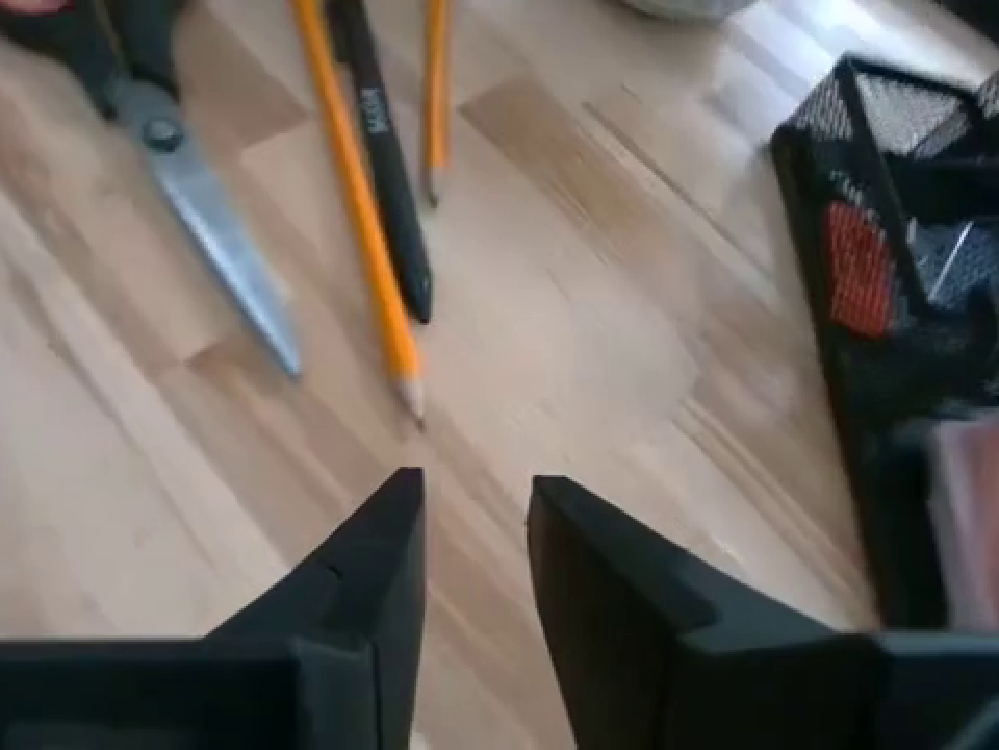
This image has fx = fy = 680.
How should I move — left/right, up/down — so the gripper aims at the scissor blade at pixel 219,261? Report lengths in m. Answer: Left: 0.064 metres, then up: 0.022 metres.
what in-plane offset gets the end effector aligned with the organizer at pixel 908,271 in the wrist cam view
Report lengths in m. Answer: Right: 0.133 metres, then up: 0.015 metres.
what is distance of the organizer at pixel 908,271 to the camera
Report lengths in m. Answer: 0.199 metres.
